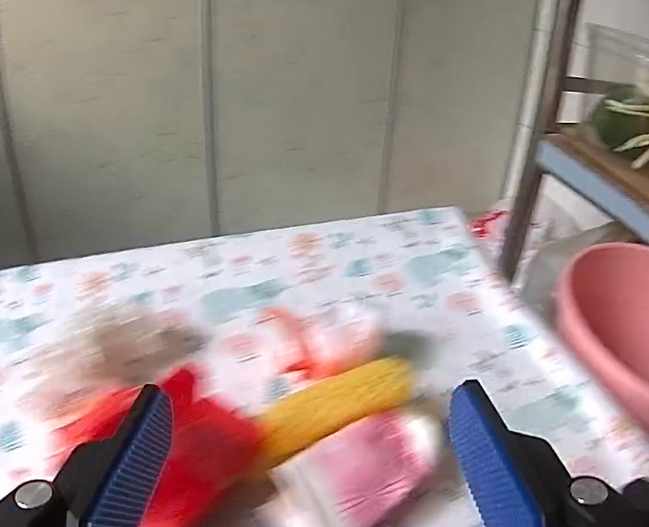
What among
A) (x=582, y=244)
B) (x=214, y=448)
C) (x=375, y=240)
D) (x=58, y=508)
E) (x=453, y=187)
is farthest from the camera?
(x=453, y=187)

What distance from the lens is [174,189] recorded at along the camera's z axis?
1.011 meters

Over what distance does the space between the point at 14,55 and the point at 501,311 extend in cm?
86.8

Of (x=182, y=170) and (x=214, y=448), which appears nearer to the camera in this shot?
(x=214, y=448)

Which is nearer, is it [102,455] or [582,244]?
[102,455]

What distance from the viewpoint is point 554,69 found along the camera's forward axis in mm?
606

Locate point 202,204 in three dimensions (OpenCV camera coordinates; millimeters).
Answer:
(-254, -122, 1054)

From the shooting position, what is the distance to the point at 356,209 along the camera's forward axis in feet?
3.967

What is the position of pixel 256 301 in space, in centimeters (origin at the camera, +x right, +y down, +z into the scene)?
(-5.0, 2.8, 38.2)

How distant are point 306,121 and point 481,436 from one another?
99.4cm

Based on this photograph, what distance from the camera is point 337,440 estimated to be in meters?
0.239

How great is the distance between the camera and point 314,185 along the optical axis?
3.709 ft

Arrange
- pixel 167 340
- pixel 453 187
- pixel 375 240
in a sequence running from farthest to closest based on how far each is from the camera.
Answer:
1. pixel 453 187
2. pixel 375 240
3. pixel 167 340

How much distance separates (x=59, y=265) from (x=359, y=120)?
811mm

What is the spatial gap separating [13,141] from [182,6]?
0.402 metres

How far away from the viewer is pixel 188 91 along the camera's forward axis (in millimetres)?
910

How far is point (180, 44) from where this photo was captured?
33.70 inches

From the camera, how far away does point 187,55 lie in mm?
872

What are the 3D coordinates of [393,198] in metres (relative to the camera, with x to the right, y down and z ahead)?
(0.164, -0.155, 1.231)

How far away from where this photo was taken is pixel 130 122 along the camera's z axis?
901 millimetres

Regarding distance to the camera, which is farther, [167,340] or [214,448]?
[167,340]

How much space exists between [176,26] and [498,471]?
3.037ft

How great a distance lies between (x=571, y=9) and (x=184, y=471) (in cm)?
66.3
